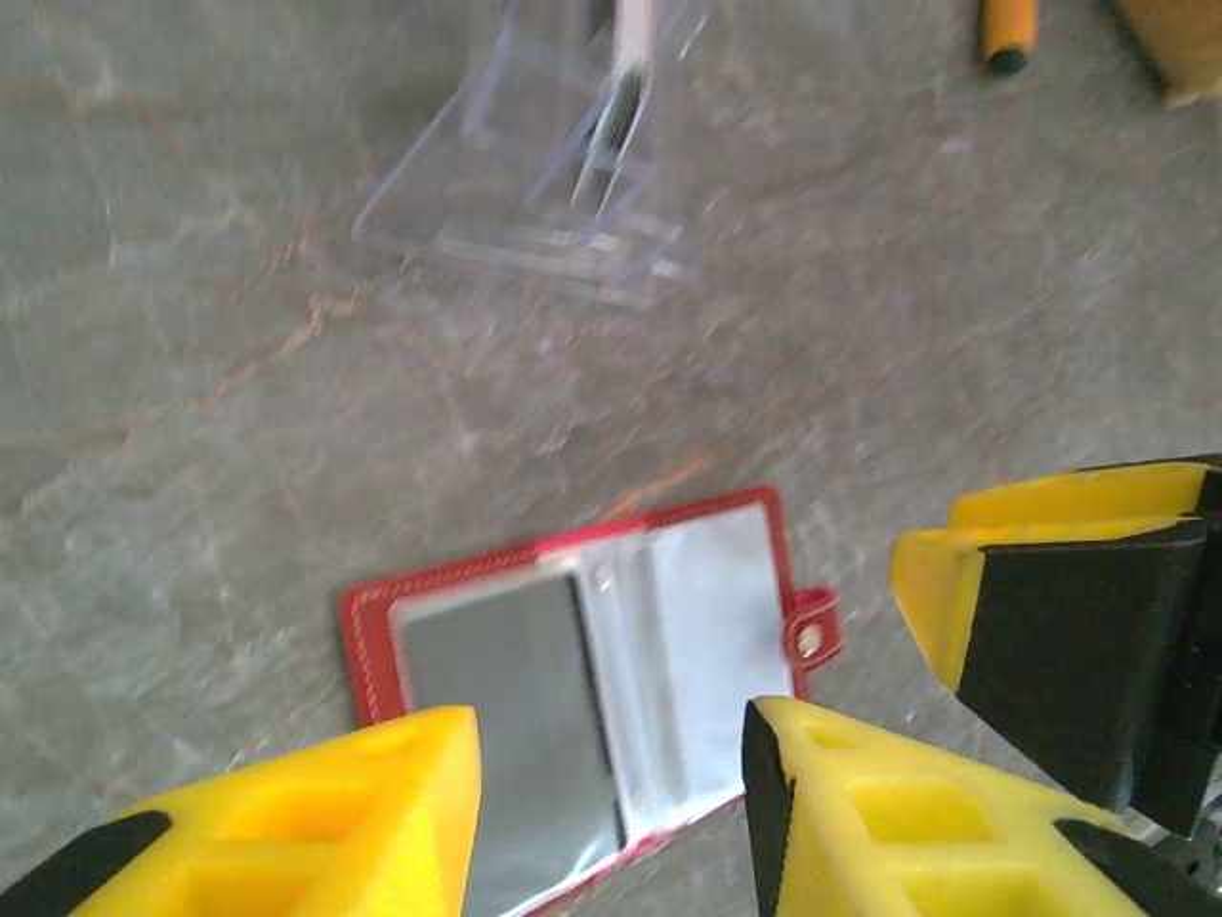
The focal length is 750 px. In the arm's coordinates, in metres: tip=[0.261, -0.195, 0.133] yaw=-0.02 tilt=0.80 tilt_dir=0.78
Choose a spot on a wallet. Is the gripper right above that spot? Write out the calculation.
Wallet: at (594, 660)
Going straight down, the gripper lands at: (346, 634)
Offset right in the picture ≈ 0.072 m
Offset up in the picture ≈ -0.014 m
Picture right, in the arm's axes = (cos(yaw), sin(yaw)) = (cos(-0.02), sin(-0.02)) = (1.000, -0.020)
Picture up, in the arm's axes = (-sin(yaw), cos(yaw)) = (0.020, 1.000)
Move = offset right × picture right + offset up × picture up = 0.072 × (1.000, -0.020) + (-0.014) × (0.020, 1.000) = (0.072, -0.015) m
Goal = tip + move = (0.261, -0.195) + (0.072, -0.015) = (0.333, -0.210) m
Length of the move = √(0.072² + (-0.015)²) = 0.074 m
Lined up (within 0.02 m)? 0.074 ≥ 0.02, so no
